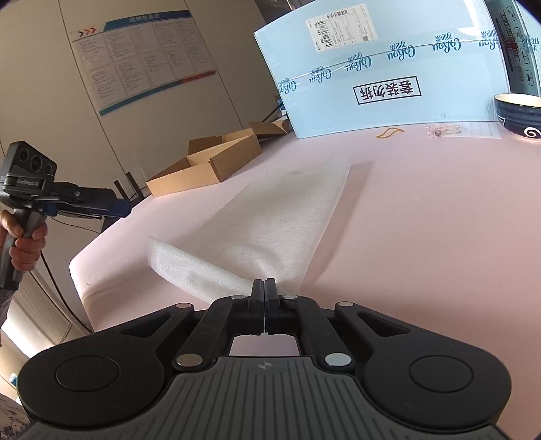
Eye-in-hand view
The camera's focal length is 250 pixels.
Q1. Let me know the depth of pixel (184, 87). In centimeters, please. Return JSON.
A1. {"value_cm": 176.9}

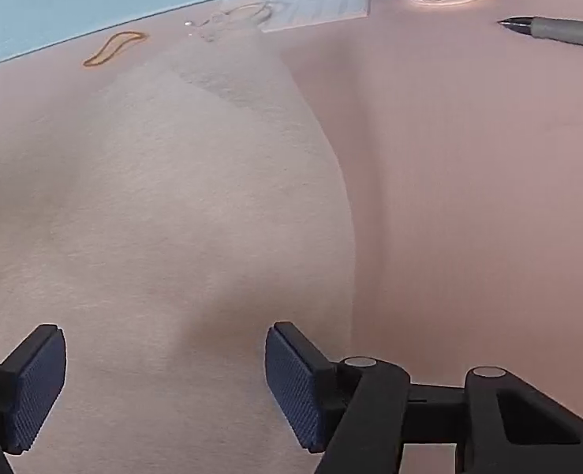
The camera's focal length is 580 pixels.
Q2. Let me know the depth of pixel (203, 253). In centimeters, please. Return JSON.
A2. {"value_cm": 21.7}

